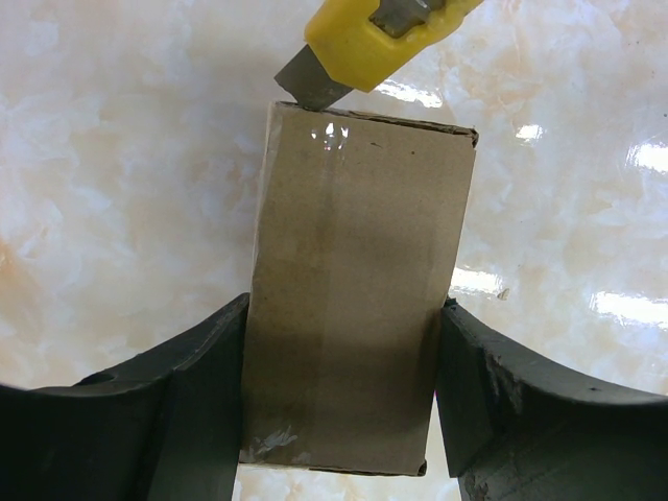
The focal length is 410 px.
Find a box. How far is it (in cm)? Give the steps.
Position in the image: (355, 291)
Edges: (333, 470), (374, 114)
Span in pixels = √((374 - 333)² + (470 - 114)²) = 358 px
Physical span ≈ 10.7 cm
Depth = focal length · physical span / span in pixels = 410 · 10.7 / 358 = 12.3 cm
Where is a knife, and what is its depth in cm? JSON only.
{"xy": [366, 37], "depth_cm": 8.5}
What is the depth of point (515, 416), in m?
0.071
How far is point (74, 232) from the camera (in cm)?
21.0
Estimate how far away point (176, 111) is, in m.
0.207
